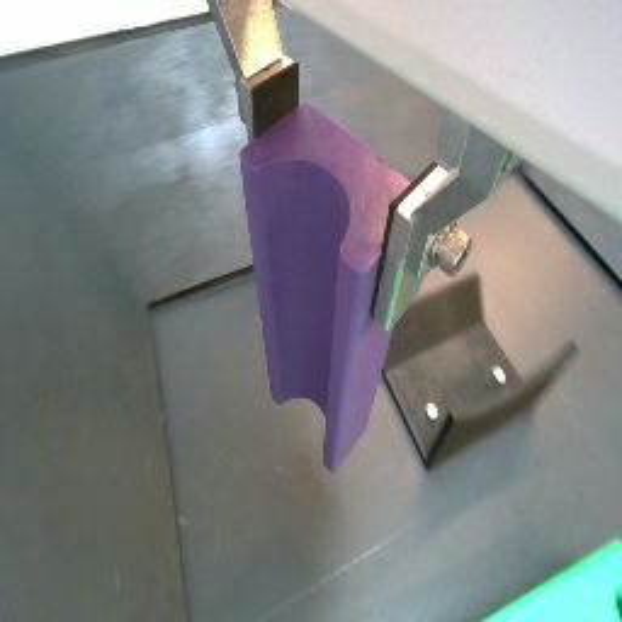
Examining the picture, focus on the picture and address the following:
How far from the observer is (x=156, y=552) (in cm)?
27.5

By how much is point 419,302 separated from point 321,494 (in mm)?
162

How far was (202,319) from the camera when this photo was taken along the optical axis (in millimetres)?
402

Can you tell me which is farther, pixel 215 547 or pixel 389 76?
pixel 389 76

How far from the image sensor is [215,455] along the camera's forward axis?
0.333m

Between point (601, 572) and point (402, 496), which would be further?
point (402, 496)

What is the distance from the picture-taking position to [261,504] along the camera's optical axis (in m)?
0.314

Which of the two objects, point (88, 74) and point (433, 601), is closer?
point (433, 601)

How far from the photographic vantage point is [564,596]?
0.781 feet

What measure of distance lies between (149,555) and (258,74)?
253 mm

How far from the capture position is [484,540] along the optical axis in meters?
0.300

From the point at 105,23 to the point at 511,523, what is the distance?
21.29 inches

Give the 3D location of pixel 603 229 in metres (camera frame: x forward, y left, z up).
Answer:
(0.437, -0.348, 0.073)

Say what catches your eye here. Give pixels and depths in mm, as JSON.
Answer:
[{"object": "hanging block", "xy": [302, 273], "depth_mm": 181}, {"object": "dark floor", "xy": [171, 414], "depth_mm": 351}]

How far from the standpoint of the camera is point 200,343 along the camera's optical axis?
1.272 ft

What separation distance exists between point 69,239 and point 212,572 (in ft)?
0.867

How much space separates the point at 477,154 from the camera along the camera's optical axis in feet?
0.300

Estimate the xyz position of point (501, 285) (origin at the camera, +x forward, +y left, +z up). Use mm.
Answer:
(424, -221, 24)
